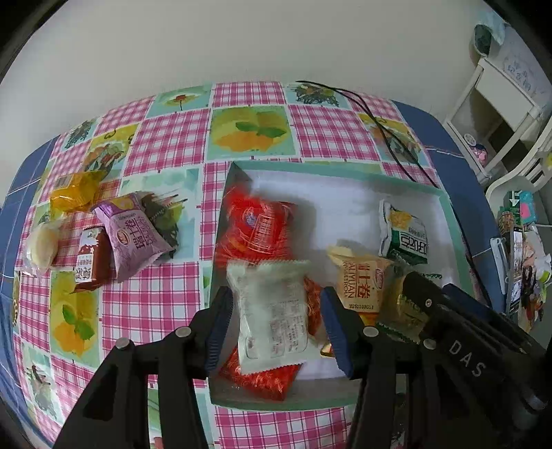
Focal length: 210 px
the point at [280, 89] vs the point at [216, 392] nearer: the point at [216, 392]
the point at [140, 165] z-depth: 24 centimeters
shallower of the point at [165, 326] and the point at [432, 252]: the point at [165, 326]
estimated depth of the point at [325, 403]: 13 centimeters
